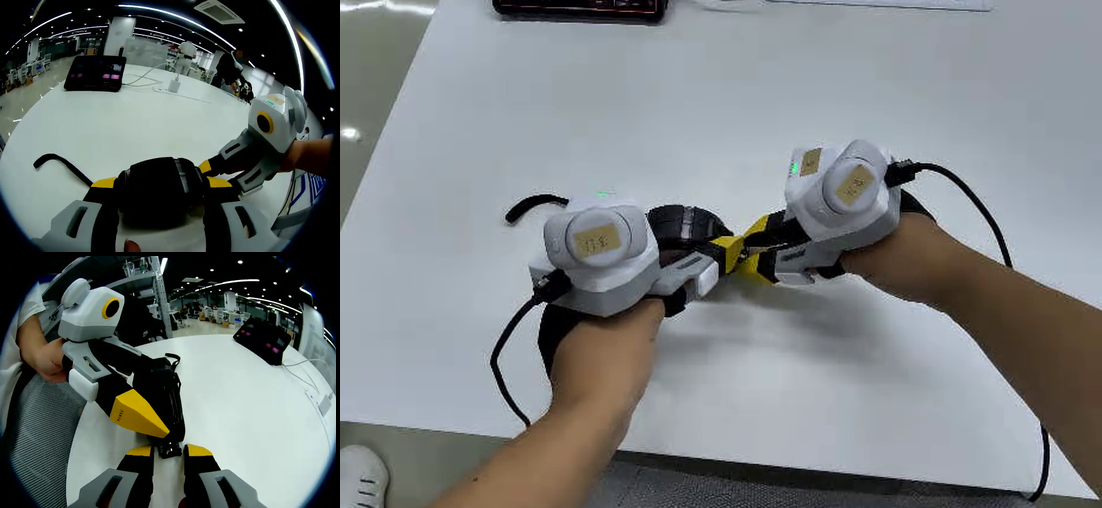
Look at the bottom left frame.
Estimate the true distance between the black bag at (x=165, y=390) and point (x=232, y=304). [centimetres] about 573.5 centimetres
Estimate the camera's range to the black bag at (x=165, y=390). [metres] about 0.108 metres
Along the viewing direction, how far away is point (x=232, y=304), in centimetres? about 329.0 centimetres
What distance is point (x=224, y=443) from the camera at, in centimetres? about 11.7 centimetres
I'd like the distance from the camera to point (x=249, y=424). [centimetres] about 12.5 centimetres
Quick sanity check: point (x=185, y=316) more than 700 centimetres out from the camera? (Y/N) N
